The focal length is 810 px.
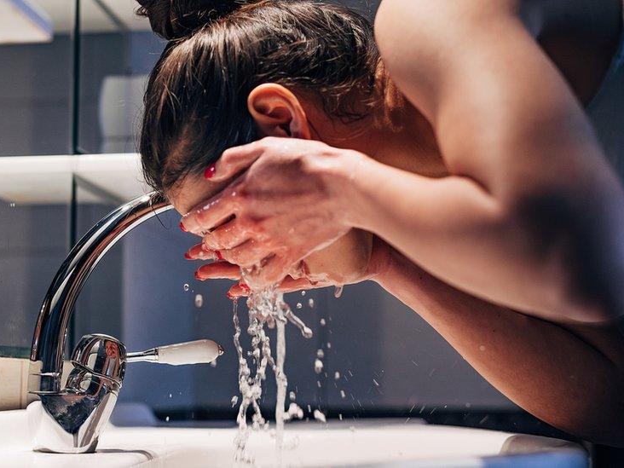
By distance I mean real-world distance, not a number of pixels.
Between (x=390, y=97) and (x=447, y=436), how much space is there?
40 centimetres

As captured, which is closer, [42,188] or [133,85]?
[42,188]

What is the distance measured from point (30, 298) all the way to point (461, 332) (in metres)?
0.45

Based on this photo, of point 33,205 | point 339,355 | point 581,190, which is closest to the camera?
point 581,190

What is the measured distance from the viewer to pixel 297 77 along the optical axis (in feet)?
1.92

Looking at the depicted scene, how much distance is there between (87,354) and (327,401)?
0.47 meters

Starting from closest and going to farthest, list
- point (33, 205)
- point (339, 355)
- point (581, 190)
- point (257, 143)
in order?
point (581, 190) → point (257, 143) → point (33, 205) → point (339, 355)

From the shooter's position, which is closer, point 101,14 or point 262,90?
point 262,90

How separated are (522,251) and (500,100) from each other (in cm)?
7

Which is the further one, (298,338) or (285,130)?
(298,338)

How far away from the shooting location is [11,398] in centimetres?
77

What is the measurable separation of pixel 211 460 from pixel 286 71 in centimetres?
38

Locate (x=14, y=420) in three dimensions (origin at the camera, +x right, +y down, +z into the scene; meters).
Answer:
(-0.27, 0.17, 0.74)

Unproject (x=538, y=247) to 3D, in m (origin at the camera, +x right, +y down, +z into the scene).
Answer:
(0.11, 0.01, 0.38)

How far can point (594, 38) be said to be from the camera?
41 cm

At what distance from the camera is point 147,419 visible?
1.07 m

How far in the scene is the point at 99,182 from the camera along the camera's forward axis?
108 centimetres

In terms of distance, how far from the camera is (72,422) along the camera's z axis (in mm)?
669

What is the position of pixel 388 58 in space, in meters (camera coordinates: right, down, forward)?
(0.05, -0.11, 0.49)

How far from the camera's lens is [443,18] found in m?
0.43

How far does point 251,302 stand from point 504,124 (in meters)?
0.40

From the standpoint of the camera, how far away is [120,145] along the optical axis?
111 cm

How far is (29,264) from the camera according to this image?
87 cm
